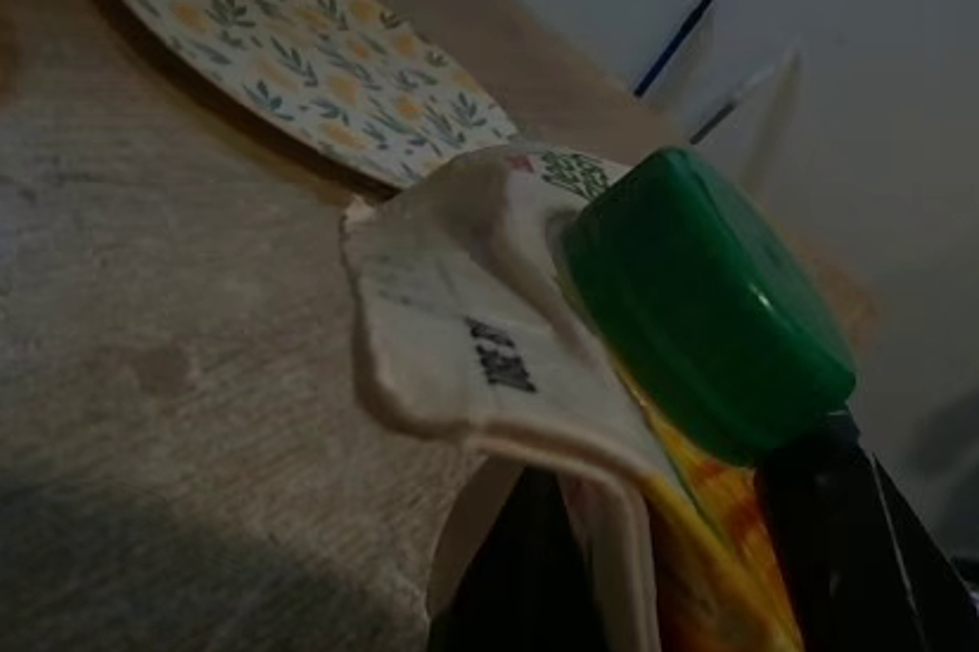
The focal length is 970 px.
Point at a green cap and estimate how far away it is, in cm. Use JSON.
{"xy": [693, 290], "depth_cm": 7.4}
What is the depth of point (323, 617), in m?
0.171
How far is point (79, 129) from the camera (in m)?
0.243
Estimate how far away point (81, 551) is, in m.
0.153
